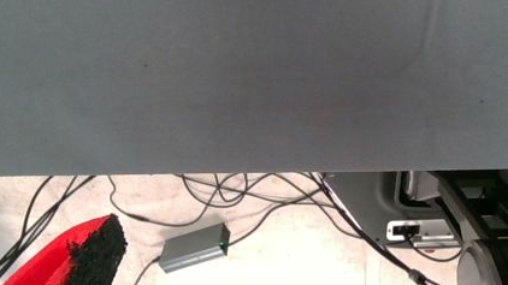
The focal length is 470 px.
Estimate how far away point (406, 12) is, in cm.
20.2
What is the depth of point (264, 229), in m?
1.53
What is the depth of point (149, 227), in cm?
152.5
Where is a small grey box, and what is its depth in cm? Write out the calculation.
Pixel: (185, 250)
Endpoints: (160, 258), (229, 237)
Span in pixels = √((229 − 160)² + (258 − 237)²) = 72 px
Actual span ≈ 23.5 cm
Distance from the camera = focal length × actual span / span in pixels = 470 × 23.5 / 72 = 153.4 cm
